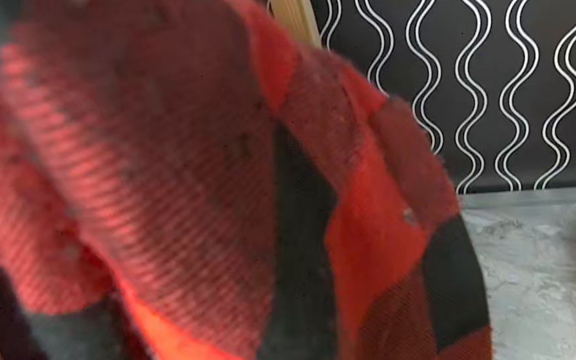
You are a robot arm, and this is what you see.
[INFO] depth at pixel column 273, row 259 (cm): 6.1
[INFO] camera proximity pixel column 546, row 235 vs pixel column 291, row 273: pixel column 291, row 273
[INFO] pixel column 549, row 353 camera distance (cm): 37.4
